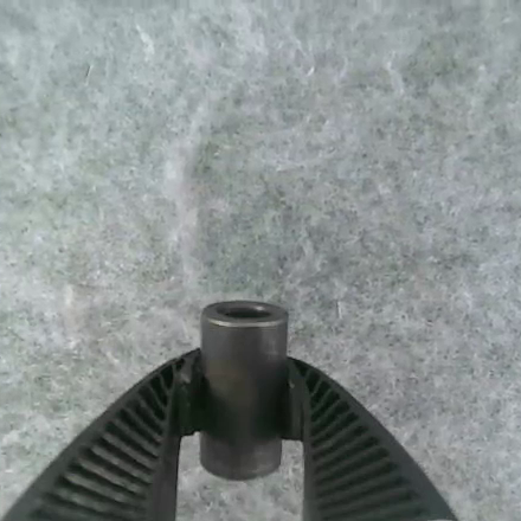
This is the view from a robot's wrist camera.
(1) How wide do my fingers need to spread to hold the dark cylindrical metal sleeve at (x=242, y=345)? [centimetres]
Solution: Approx. 1.9 centimetres
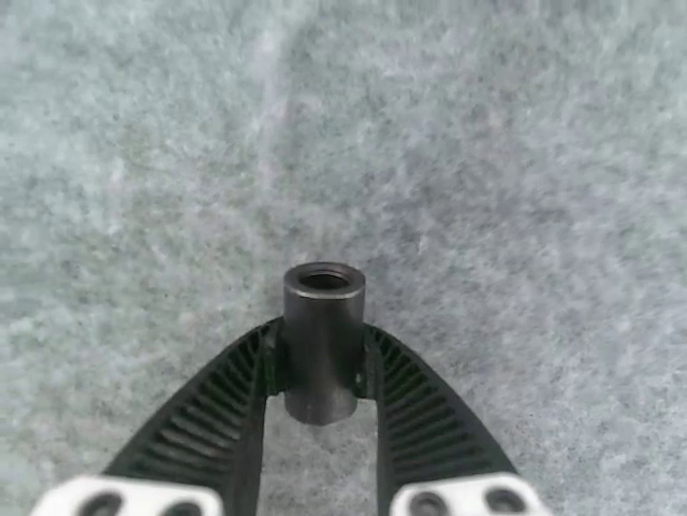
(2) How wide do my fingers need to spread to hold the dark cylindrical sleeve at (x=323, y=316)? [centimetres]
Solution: Approx. 1.8 centimetres
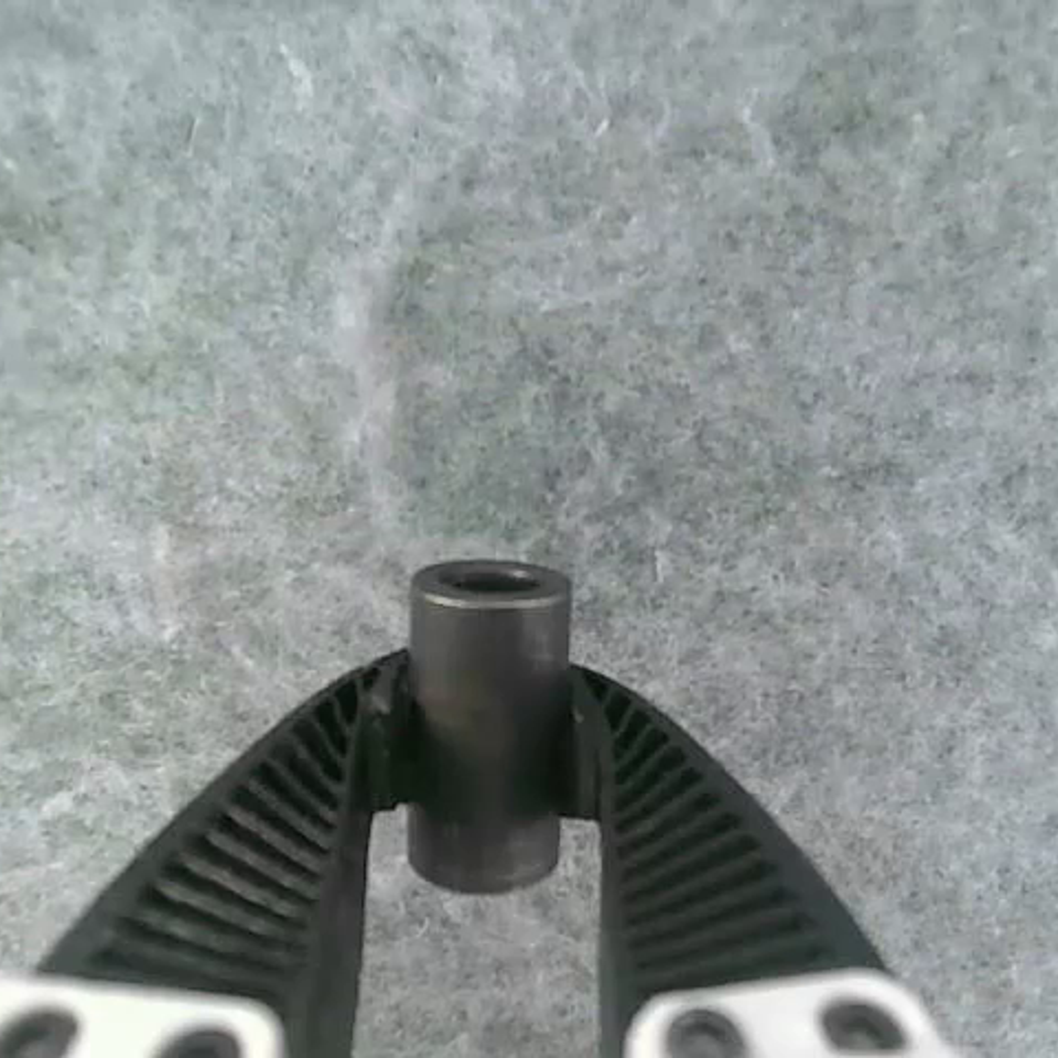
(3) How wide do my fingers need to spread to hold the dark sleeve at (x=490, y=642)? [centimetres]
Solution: Approx. 1.9 centimetres
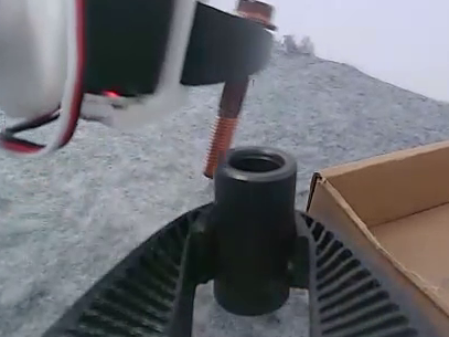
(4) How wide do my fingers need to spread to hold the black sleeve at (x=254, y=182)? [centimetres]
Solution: Approx. 2.0 centimetres
